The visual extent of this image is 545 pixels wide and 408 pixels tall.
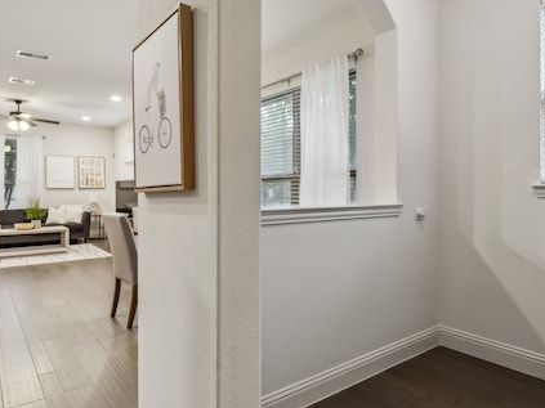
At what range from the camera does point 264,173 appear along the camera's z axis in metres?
4.30

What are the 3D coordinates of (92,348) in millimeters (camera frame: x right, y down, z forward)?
(-1280, 1018, 2582)

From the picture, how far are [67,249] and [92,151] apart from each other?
3204 millimetres

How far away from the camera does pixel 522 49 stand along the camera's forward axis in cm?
241

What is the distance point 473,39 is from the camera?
8.62 feet

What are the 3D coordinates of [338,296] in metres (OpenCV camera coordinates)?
(0.36, 0.52, 2.18)

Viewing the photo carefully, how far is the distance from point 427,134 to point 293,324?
5.42 feet

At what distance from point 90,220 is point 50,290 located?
454cm

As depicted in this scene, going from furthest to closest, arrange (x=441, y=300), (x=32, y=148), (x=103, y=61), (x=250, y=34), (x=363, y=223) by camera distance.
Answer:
(x=32, y=148) > (x=103, y=61) > (x=441, y=300) > (x=363, y=223) > (x=250, y=34)

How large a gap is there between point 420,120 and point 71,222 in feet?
22.7

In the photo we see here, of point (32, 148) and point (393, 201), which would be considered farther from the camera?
point (32, 148)

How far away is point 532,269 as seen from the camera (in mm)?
2424

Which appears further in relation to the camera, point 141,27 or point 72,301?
point 72,301

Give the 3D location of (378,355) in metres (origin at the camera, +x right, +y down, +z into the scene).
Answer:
(0.63, 0.92, 2.39)

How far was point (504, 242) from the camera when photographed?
2531mm

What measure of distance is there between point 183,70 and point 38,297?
361 centimetres

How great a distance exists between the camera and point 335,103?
331 centimetres

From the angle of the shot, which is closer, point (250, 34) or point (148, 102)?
point (250, 34)

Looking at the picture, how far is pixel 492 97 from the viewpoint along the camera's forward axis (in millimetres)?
2541

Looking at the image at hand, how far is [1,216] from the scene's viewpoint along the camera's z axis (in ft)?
23.6

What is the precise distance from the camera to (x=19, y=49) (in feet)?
12.7

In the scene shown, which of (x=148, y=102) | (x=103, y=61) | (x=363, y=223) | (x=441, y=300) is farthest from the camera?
(x=103, y=61)

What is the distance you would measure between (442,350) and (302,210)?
1617mm
